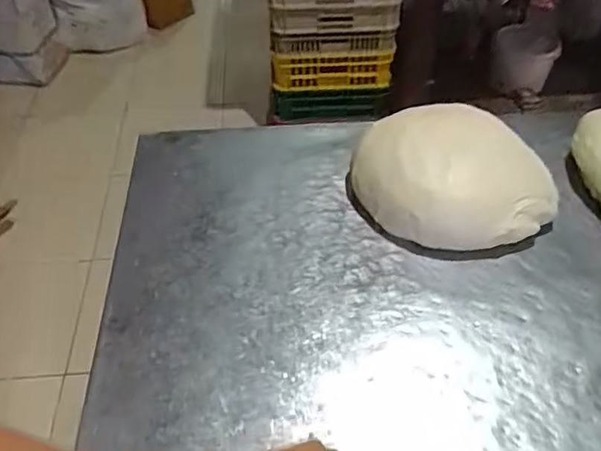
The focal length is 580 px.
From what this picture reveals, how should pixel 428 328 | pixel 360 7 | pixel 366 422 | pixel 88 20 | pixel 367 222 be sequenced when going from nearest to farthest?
1. pixel 366 422
2. pixel 428 328
3. pixel 367 222
4. pixel 360 7
5. pixel 88 20

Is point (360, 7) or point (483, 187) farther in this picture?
point (360, 7)

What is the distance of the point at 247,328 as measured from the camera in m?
0.65

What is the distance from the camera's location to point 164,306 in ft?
2.21

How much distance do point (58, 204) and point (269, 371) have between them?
143.6 cm

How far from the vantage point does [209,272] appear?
70.2cm

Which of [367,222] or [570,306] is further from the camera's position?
[367,222]

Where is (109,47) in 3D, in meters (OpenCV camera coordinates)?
(-0.781, -0.728, 2.364)

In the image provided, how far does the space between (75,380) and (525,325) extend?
1.21 metres

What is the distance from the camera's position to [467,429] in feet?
1.89

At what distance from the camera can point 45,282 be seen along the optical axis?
1823mm

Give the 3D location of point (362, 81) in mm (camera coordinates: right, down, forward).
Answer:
(200, -465, 1864)

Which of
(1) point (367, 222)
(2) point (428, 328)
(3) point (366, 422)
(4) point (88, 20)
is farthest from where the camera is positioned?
(4) point (88, 20)

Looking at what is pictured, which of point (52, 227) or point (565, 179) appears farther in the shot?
point (52, 227)

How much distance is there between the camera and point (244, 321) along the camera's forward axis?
2.149ft

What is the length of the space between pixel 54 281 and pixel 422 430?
1.53 meters

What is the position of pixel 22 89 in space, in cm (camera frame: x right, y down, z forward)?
(-105.9, -51.8, 220.0)

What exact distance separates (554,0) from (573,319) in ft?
5.90

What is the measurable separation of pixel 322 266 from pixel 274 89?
52.43 inches

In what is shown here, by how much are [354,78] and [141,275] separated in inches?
52.50

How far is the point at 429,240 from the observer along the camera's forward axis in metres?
0.71

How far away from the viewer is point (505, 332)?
2.100ft

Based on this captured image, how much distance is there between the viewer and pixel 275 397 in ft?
1.96
